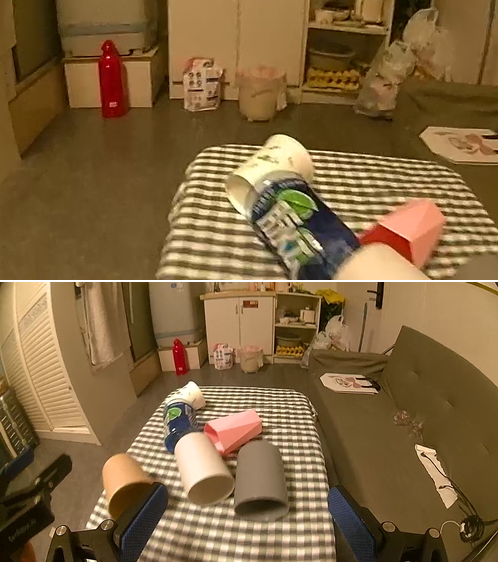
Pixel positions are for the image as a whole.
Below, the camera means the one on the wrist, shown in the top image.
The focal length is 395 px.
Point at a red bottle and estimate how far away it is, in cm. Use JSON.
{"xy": [112, 79], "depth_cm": 182.4}
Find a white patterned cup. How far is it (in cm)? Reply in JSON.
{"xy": [274, 166], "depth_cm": 39.6}
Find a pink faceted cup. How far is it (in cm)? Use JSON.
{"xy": [405, 230], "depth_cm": 30.6}
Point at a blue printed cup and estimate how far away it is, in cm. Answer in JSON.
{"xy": [303, 233], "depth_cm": 30.5}
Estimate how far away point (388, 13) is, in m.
1.851
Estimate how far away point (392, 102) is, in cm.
182.8
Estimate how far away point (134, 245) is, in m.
1.128
